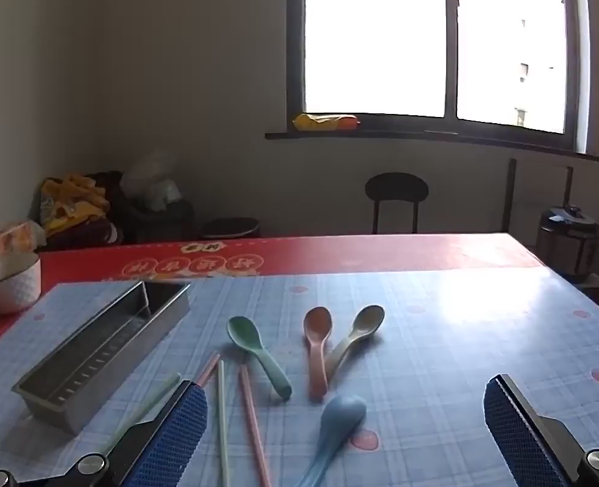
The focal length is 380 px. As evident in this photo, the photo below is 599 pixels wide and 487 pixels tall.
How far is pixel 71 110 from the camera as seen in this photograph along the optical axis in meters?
1.25

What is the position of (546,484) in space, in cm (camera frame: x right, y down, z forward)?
(5.3, 5.1, 5.6)

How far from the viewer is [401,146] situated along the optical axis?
1458 millimetres

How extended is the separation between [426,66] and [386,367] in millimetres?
1501

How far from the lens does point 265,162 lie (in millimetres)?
1492

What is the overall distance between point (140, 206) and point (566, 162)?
6.009ft

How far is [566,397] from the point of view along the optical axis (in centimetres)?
30.0

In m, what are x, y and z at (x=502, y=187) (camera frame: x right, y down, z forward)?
(0.879, -0.266, 1.487)

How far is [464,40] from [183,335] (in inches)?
66.17

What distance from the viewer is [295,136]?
56.89 inches

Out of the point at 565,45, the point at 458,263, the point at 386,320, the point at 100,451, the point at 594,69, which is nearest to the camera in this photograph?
the point at 100,451

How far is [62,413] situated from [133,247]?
1.955 feet

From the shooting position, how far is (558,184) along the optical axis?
146.0 centimetres

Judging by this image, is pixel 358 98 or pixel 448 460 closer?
pixel 448 460

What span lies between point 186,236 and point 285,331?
44.98 inches

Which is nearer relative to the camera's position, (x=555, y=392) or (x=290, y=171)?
(x=555, y=392)

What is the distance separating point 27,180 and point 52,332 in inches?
33.14

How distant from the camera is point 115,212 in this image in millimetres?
1204

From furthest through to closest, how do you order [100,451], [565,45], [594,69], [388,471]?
[565,45]
[594,69]
[100,451]
[388,471]

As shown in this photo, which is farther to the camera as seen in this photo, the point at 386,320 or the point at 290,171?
the point at 290,171

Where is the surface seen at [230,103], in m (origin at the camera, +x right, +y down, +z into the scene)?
(-0.281, -0.558, 1.428)

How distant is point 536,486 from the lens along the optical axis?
0.198 ft

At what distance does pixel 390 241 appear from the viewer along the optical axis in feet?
2.56
